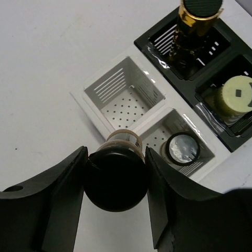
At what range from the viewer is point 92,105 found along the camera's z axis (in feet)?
0.862

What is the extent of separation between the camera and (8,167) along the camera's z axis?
39.3 centimetres

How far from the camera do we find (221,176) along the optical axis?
357 millimetres

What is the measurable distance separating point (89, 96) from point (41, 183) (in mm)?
217

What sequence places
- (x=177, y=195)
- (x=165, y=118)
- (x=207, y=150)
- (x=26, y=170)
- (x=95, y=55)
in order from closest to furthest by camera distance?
(x=177, y=195) < (x=207, y=150) < (x=165, y=118) < (x=26, y=170) < (x=95, y=55)

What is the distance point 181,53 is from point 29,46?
33.0 centimetres

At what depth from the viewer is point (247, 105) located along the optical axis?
244mm

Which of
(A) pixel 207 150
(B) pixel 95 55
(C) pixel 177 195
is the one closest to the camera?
(C) pixel 177 195

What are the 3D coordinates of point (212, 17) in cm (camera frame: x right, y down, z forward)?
(8.4, -10.5, 19.9)

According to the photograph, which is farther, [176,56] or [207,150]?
[176,56]

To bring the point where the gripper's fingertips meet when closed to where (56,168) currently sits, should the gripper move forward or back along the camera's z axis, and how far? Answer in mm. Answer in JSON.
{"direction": "back", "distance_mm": 47}

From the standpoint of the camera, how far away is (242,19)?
40.1 centimetres

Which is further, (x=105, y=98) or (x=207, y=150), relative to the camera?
(x=105, y=98)

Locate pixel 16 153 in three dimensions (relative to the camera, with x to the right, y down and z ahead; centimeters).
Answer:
(-21.4, 5.3, 39.7)

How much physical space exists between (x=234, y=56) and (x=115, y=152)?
8.69 inches

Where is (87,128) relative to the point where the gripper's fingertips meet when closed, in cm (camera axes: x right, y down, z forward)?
(-6.7, -1.4, 24.3)

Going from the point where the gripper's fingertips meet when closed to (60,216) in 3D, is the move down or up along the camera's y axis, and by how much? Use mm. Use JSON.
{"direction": "down", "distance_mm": 20}

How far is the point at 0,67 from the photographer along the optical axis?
0.431 m

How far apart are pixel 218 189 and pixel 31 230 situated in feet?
1.173

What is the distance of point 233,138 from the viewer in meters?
0.243

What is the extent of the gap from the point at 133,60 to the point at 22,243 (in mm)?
242

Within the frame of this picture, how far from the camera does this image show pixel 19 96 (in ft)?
1.364

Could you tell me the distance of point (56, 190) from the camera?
8.1cm

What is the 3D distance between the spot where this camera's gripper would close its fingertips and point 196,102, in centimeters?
14.7

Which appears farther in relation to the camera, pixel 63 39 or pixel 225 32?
pixel 63 39

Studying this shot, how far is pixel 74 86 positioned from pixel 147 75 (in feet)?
0.644

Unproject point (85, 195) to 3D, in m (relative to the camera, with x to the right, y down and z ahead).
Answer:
(-0.074, 0.126, 0.371)
